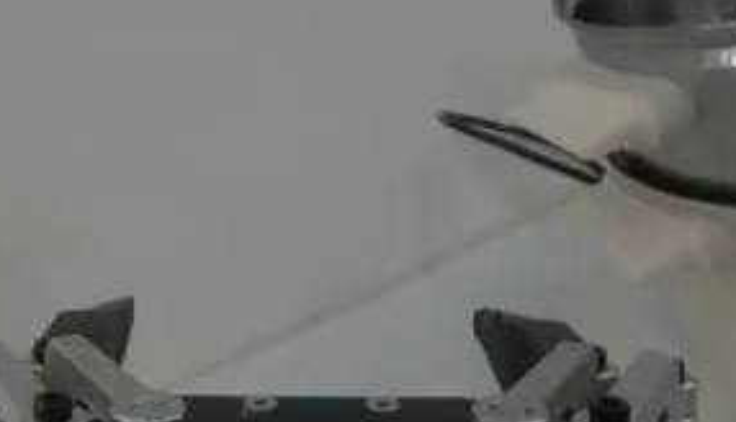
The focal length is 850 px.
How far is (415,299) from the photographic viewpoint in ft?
2.256

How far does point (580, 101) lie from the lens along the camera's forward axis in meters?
0.371

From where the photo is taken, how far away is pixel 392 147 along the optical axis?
2.198ft

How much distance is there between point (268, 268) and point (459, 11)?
25.0 centimetres

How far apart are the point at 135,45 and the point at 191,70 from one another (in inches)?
1.80

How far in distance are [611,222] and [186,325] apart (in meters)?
0.393

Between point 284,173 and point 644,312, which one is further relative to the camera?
point 284,173

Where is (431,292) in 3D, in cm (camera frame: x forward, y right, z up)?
(69.2, 4.7, -6.2)

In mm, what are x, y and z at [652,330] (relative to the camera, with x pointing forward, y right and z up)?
(558, 173, -72)

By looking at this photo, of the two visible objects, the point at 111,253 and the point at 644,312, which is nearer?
the point at 644,312

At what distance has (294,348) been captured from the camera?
26.95 inches

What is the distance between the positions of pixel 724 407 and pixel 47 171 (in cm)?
46.5

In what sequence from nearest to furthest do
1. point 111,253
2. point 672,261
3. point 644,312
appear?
point 672,261
point 644,312
point 111,253

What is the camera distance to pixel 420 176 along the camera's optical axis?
0.684m

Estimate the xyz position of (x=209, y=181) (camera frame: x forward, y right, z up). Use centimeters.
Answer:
(64.7, -12.3, 2.3)

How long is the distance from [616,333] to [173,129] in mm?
336

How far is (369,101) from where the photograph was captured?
0.652 meters

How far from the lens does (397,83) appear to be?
2.139 ft

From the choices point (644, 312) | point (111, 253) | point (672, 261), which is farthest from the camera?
point (111, 253)

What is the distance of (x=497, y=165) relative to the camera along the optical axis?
69.8cm

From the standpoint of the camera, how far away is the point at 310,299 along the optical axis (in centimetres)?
70.1

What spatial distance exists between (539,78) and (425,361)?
236mm

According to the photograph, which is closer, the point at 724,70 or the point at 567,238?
the point at 724,70
